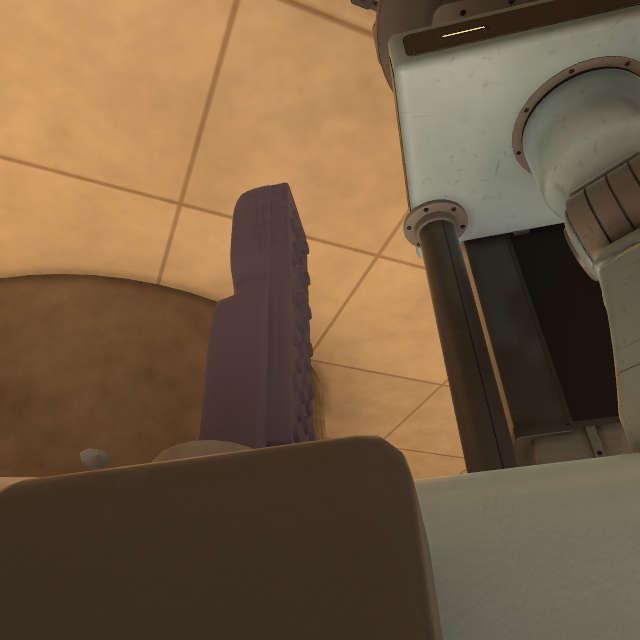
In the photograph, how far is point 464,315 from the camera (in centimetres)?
68.3

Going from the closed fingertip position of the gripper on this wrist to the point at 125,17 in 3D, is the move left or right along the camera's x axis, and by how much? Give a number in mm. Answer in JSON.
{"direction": "left", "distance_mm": 391}

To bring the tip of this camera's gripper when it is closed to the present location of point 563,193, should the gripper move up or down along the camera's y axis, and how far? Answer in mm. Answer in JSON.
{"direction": "up", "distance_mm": 117}

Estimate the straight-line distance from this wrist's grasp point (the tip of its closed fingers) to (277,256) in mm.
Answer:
21

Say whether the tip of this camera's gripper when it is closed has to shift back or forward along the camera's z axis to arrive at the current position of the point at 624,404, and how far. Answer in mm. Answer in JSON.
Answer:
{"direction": "forward", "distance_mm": 209}

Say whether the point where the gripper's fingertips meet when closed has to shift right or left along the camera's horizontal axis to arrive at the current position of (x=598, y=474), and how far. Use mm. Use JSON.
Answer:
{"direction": "right", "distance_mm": 30}

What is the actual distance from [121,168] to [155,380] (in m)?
0.58

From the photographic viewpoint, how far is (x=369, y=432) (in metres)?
2.71

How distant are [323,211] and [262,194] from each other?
4.998ft

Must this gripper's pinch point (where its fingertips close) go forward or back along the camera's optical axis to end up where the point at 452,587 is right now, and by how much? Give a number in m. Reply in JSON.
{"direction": "back", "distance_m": 0.066}

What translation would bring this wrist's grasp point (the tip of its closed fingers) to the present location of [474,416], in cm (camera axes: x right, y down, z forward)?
(16.6, 12.3, 48.9)

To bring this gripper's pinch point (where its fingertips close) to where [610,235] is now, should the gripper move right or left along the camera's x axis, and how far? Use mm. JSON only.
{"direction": "right", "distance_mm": 282}

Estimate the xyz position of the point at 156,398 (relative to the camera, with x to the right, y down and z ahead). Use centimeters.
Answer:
(-45.1, 21.7, 159.3)

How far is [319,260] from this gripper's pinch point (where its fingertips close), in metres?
1.65

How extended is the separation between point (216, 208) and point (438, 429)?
162.9 cm

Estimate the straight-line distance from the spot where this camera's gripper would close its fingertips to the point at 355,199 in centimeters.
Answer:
149.6

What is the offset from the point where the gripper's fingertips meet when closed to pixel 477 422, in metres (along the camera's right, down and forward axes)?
(0.168, 0.129, 0.484)

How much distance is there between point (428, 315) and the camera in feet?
6.58

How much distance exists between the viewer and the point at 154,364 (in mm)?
1651

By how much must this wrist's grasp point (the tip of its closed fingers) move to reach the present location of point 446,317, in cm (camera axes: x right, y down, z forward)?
(15.5, 1.9, 57.4)
